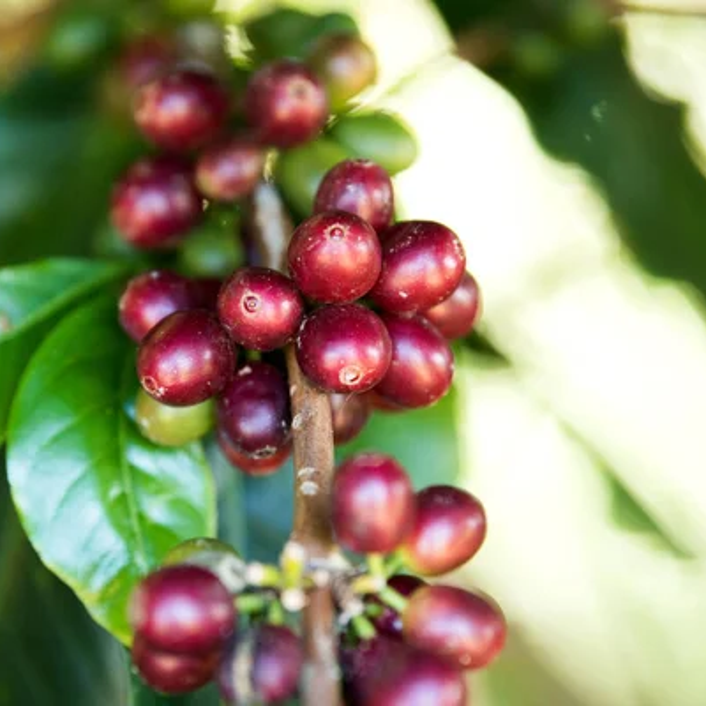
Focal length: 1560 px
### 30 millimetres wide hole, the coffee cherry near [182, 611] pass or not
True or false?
True.

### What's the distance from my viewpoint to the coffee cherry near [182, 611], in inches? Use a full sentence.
The range from the camera to the coffee cherry near [182, 611] is 7.4 inches.

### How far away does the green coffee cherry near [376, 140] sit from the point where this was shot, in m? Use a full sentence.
Looking through the camera, the green coffee cherry near [376, 140] is about 0.255 metres away.

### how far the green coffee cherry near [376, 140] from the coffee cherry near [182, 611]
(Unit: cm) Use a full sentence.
The estimated distance from the coffee cherry near [182, 611] to the green coffee cherry near [376, 140] is 9.8 centimetres.

